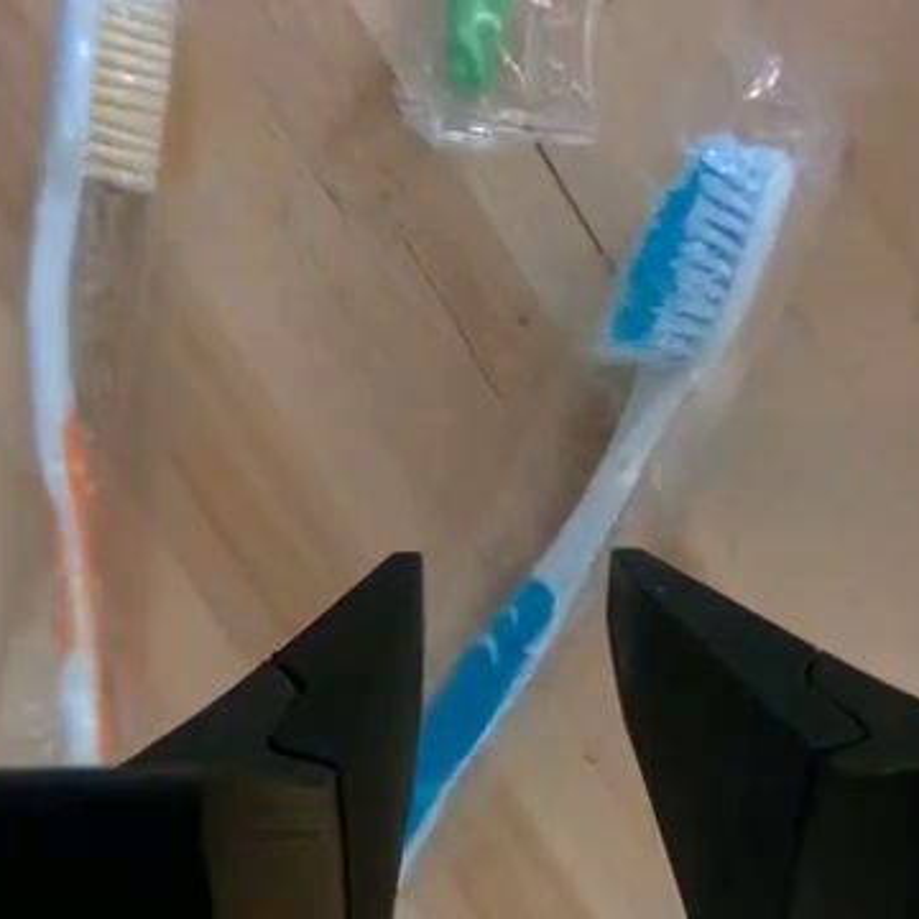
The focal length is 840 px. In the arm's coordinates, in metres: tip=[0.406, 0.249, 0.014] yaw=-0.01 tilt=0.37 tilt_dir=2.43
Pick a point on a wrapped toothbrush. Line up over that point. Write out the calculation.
Wrapped toothbrush: at (562, 575)
Going straight down, the gripper lands at: (549, 572)
Gap right in the picture: about 0.002 m
Gap up in the picture: about 0.000 m
Picture right, in the arm's axes = (cos(yaw), sin(yaw)) = (cos(-0.01), sin(-0.01)) = (1.000, -0.010)
Picture up, in the arm's axes = (-sin(yaw), cos(yaw)) = (0.010, 1.000)
Move = gap right * picture right + gap up * picture up = 0.002 * (1.000, -0.010) + 0.000 * (0.010, 1.000) = (0.002, 0.000) m
New position = tip + move = (0.406, 0.249) + (0.002, 0.000) = (0.408, 0.249) m
Length of the move = sqrt(0.002^2 + 0.000^2) = 0.002 m
Already lined up (within 0.02 m)? 0.002 < 0.02, so yes
